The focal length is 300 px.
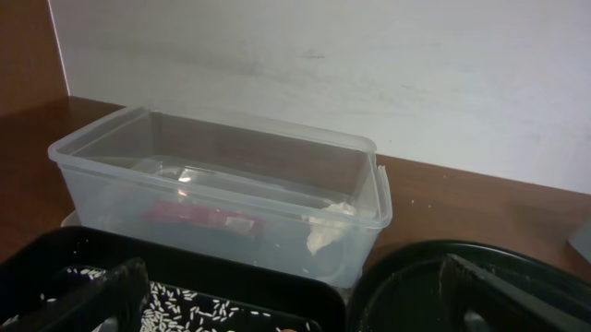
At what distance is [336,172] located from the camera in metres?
0.432

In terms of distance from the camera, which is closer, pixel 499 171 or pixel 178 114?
pixel 178 114

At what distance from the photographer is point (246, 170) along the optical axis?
0.466 meters

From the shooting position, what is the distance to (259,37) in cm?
56.3

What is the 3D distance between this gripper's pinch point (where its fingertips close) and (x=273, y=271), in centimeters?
18.3

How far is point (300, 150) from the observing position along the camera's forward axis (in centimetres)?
43.1

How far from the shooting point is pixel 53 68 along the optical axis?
2.084 ft

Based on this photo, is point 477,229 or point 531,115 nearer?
point 477,229

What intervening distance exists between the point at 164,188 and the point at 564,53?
66.1 cm

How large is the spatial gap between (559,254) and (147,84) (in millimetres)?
785

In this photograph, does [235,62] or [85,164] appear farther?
[235,62]

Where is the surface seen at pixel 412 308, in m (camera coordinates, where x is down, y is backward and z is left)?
(0.144, -0.302, -0.118)

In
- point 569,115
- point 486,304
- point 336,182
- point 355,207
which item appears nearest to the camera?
point 486,304

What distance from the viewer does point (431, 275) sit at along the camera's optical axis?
34.5 cm

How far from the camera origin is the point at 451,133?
1.958 feet

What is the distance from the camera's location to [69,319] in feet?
0.207

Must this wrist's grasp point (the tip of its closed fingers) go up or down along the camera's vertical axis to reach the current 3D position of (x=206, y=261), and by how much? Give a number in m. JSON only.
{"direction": "down", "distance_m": 0.053}

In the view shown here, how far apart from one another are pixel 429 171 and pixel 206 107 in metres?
0.483

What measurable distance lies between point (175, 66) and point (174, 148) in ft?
0.782

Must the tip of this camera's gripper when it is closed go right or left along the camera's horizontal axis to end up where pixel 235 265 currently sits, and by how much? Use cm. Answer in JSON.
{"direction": "left", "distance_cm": 5.4}

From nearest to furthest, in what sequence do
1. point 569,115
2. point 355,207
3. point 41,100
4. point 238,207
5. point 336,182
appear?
point 238,207 → point 355,207 → point 336,182 → point 569,115 → point 41,100

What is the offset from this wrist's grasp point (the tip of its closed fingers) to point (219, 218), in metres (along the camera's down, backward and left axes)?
(0.013, -0.175, 0.068)

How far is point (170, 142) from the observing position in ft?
1.501

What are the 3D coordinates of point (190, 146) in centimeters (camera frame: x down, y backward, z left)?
(-3.1, -45.9, 16.1)

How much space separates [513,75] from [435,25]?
17.2 cm

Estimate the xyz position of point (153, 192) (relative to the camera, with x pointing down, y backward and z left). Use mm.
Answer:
(23, -263, 125)

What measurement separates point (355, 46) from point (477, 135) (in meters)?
0.300
